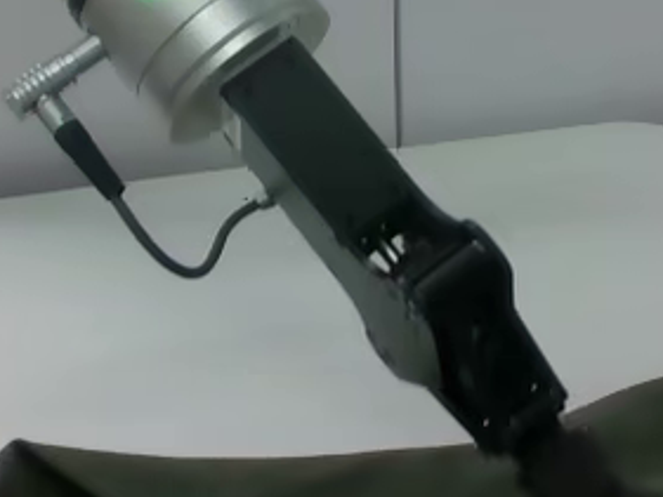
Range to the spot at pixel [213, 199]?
~0.764 metres
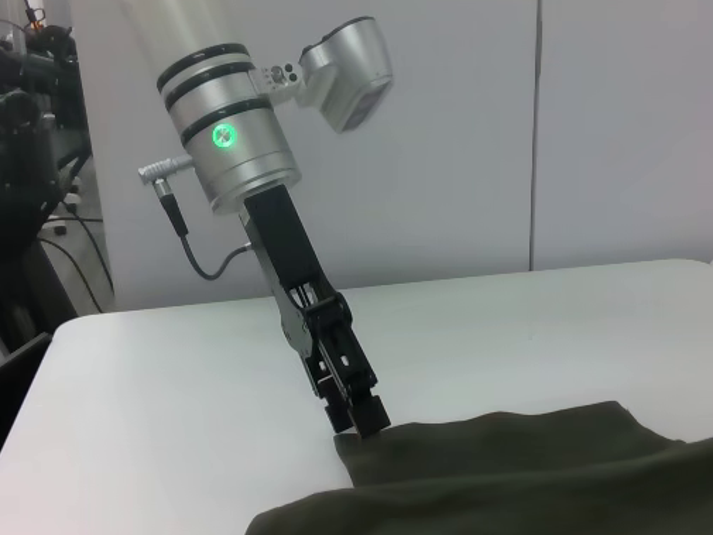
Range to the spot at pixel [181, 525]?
~0.458 metres
